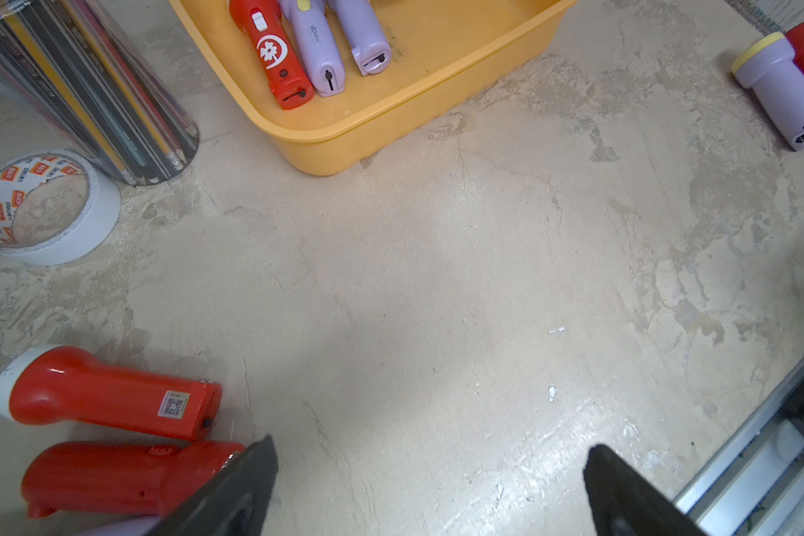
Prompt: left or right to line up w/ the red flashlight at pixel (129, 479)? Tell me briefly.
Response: My answer: left.

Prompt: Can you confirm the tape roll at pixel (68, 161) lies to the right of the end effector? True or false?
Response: false

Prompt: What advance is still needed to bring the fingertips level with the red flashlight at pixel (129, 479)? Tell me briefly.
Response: It's 6.3 cm.

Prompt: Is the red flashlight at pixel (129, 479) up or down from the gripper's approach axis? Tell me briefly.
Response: Move down.

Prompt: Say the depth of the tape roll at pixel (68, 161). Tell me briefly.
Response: 27.9 cm.

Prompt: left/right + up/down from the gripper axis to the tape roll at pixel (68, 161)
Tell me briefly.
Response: It's 31.8 cm left and 4.8 cm up.

